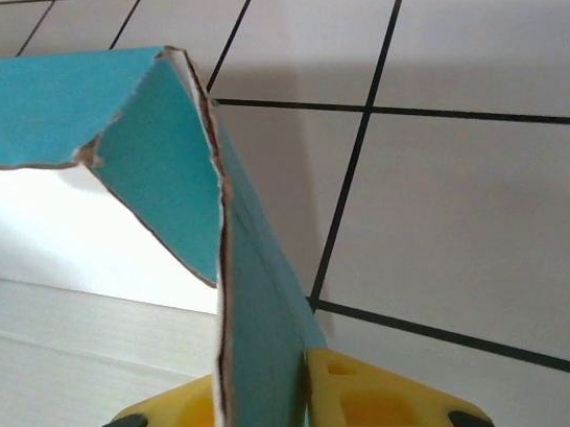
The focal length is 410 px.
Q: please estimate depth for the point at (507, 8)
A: 0.206 meters
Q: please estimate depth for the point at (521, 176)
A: 0.168 meters
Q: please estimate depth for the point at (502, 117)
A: 0.183 meters
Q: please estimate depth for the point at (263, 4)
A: 0.267 meters
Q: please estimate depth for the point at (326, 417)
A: 0.061 meters
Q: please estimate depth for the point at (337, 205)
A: 0.188 meters
